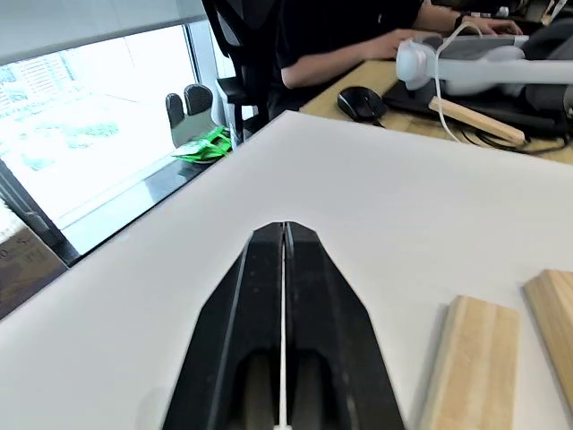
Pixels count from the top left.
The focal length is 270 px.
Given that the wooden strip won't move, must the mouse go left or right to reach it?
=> right
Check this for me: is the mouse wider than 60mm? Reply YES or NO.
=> YES
